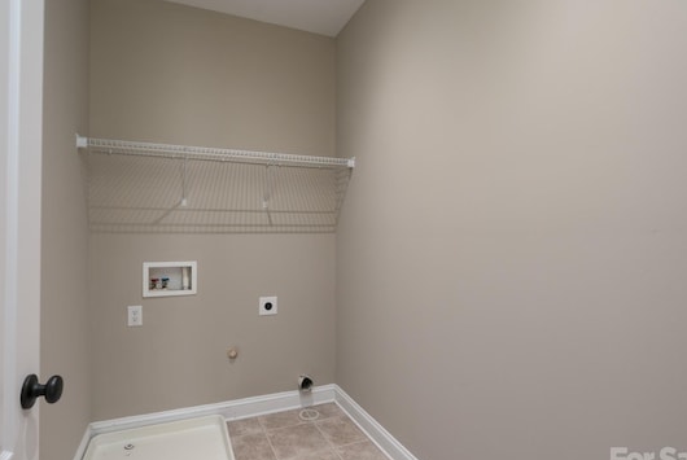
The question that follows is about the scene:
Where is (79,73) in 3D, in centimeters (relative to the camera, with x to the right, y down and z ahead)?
(-139, -82, 183)

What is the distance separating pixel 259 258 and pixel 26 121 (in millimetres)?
1779

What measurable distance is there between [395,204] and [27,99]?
5.12 ft

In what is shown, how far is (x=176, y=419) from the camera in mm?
2135

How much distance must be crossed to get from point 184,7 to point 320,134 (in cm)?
117

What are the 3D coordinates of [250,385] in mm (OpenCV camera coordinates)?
(-648, 1084, 2370)

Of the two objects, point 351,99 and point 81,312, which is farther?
point 351,99

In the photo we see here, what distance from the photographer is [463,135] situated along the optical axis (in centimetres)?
152

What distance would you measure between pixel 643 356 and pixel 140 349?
2.39 m

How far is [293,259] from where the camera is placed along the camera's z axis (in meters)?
2.53

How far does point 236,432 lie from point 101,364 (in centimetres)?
92

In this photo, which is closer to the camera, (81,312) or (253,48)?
(81,312)

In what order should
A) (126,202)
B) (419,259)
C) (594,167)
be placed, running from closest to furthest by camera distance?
1. (594,167)
2. (419,259)
3. (126,202)

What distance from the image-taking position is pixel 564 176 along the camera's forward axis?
1132mm

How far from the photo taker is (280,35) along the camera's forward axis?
100 inches

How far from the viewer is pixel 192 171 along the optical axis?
2.26 meters

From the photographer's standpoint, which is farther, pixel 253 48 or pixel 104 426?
pixel 253 48

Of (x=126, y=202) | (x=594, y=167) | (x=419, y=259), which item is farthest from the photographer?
(x=126, y=202)

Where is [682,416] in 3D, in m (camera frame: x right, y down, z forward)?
(0.81, 0.45, 0.86)

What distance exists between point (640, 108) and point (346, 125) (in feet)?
5.84

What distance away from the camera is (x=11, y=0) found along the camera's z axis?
671 millimetres

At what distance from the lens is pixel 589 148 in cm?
107

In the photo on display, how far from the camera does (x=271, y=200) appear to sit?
2466mm
